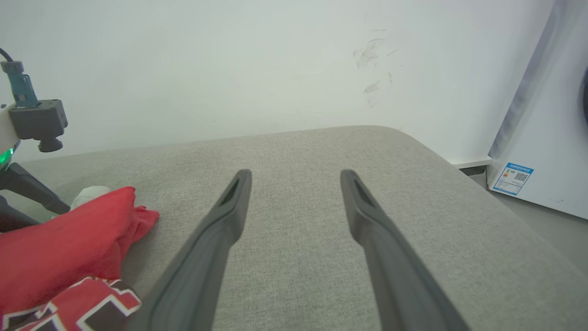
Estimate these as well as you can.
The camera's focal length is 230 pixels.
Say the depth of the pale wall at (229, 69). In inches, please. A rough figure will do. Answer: 21 in from the camera.
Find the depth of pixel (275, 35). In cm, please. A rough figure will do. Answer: Roughly 51 cm from the viewpoint.
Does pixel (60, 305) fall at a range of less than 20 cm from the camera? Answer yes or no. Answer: yes
